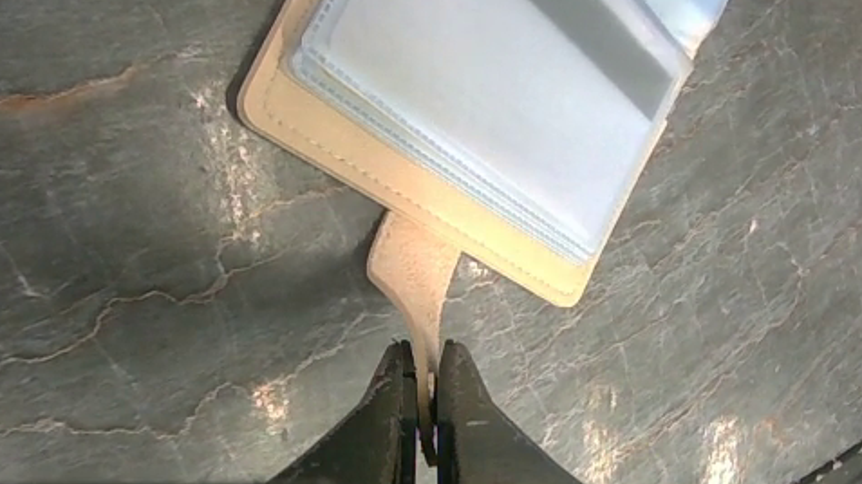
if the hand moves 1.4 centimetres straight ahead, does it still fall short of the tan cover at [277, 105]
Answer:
yes
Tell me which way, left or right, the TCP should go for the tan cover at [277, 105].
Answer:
left
